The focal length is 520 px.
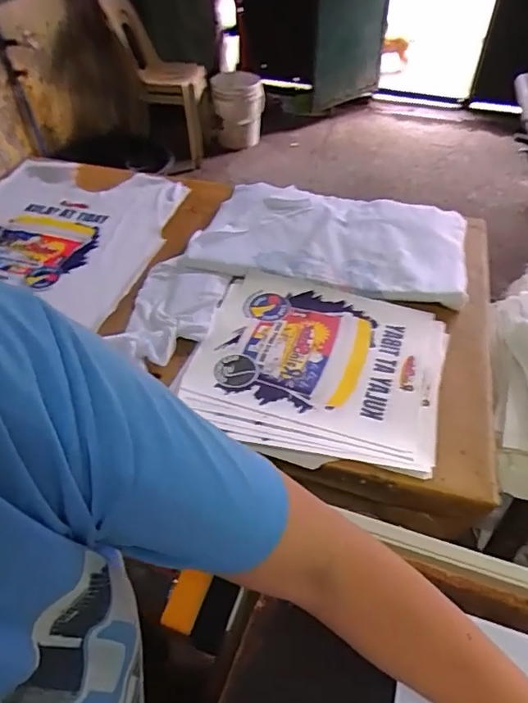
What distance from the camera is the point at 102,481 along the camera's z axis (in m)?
0.216

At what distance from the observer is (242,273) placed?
1.029 m

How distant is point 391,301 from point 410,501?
1.230 ft

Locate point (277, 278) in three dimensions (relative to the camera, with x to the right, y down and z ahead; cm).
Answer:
(2.6, -14.1, 100.4)

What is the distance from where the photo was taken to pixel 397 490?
73.2cm

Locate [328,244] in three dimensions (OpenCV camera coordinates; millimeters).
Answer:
(139, -232, 1118)

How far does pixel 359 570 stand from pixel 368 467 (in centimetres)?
42.6

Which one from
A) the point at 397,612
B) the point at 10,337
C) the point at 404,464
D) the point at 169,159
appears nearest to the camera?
the point at 10,337

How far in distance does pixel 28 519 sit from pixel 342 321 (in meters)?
0.792

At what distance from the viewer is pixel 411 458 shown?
2.382ft

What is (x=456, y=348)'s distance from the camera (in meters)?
0.892

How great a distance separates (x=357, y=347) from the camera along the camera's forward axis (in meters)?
0.894

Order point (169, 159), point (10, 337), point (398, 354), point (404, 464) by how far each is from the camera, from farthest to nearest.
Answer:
point (169, 159), point (398, 354), point (404, 464), point (10, 337)

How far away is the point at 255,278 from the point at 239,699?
0.732m

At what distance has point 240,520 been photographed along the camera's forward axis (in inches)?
10.47

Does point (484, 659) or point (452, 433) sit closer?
point (484, 659)

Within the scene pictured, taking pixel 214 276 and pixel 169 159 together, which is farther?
pixel 169 159

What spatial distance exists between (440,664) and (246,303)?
0.736 meters

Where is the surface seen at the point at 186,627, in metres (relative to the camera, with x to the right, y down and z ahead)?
(-0.073, 0.261, 0.488)

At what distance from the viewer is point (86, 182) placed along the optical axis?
4.522ft

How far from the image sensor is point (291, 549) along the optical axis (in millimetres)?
299

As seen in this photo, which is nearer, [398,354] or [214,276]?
[398,354]

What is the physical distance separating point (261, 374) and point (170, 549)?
0.591m
